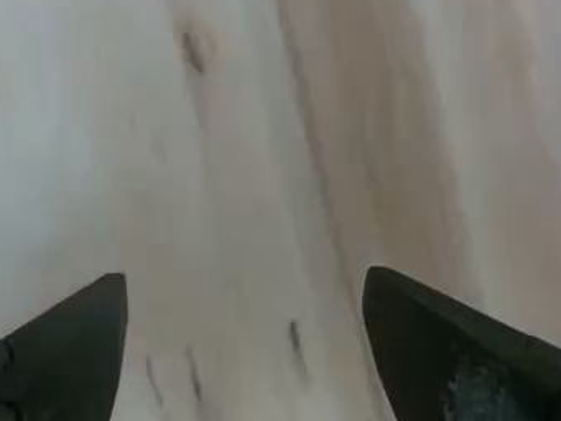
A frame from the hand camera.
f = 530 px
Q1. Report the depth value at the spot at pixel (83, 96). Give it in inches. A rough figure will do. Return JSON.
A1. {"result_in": 5}

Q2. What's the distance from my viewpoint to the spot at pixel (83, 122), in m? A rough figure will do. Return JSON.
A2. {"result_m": 0.12}

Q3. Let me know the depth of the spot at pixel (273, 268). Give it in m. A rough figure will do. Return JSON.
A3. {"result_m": 0.14}

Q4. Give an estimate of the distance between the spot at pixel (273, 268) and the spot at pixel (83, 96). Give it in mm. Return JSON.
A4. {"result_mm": 64}

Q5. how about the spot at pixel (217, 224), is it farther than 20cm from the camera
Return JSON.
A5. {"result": false}

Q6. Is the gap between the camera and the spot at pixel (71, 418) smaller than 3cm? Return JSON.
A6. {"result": false}

